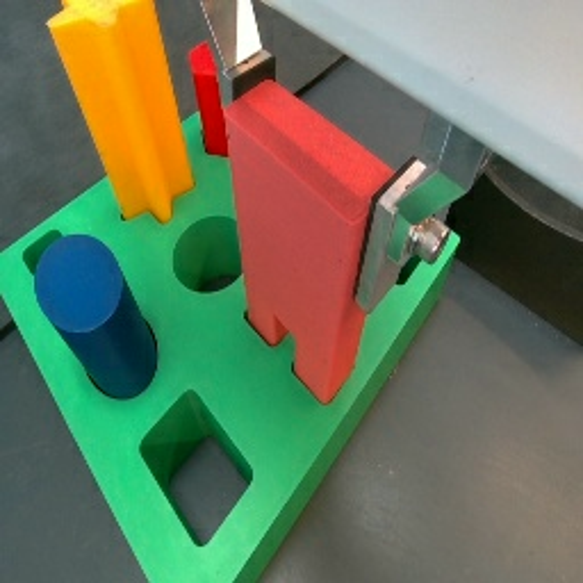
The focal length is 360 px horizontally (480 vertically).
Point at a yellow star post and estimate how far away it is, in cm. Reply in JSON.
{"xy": [128, 103], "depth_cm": 20.1}
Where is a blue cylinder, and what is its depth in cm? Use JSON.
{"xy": [92, 308], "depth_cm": 15.7}
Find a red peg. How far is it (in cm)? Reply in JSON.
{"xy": [210, 96], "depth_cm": 25.7}
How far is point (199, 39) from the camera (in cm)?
34.8
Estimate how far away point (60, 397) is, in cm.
19.3
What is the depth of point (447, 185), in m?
0.093
